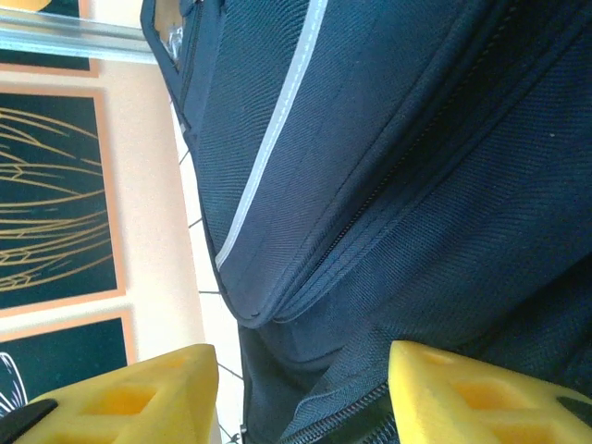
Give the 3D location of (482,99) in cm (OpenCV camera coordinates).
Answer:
(3.6, -2.4, 6.9)

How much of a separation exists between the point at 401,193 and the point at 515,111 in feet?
0.10

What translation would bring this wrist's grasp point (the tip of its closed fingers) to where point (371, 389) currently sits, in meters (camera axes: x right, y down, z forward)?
(0.018, 0.009, 0.002)

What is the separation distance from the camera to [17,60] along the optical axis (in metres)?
0.53

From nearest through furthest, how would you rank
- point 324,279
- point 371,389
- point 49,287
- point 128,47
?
point 371,389 → point 324,279 → point 49,287 → point 128,47

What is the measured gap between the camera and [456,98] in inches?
2.86

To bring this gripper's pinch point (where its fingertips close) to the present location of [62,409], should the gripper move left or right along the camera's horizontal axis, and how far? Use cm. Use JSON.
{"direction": "left", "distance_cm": 4.1}

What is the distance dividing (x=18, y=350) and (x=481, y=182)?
601 mm

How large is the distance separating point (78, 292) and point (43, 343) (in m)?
0.08

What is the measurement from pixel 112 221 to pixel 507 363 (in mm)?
576

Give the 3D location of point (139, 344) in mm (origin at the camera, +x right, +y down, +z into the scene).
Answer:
(-233, 177, 542)

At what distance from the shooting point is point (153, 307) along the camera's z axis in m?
0.56

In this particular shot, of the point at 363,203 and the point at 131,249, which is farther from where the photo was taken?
the point at 131,249

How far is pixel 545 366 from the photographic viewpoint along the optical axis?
74 millimetres

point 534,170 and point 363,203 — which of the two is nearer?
point 534,170

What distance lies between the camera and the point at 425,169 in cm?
8.2

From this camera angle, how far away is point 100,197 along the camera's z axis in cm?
55.2

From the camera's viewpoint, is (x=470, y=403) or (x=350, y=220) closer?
(x=470, y=403)

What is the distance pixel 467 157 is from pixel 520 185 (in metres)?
0.01

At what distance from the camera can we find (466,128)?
0.240 feet

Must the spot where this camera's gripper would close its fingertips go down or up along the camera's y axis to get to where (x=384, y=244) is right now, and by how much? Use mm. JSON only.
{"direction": "up", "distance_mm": 30}

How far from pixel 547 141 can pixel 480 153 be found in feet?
0.04

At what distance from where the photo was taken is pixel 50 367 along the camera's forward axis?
1.617 ft

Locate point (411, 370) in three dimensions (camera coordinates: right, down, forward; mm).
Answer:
(24, 30, 76)

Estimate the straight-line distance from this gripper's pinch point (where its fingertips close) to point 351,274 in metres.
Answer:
0.03

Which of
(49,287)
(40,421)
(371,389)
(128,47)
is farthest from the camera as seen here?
(128,47)

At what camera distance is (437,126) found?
7.7 cm
